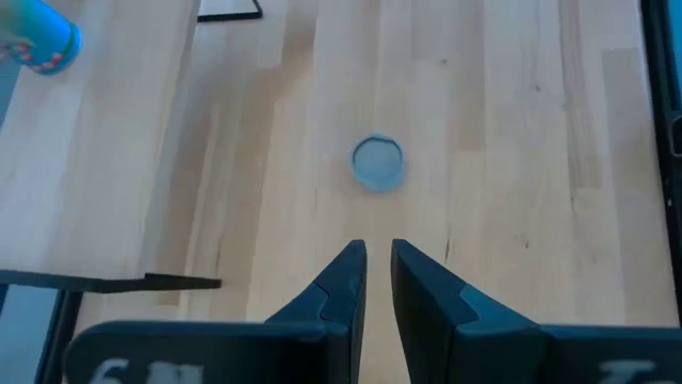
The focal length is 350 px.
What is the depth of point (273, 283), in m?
0.434
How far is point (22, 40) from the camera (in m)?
0.330
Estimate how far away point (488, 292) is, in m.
0.392
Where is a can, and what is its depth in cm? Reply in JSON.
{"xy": [377, 163], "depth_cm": 42.3}
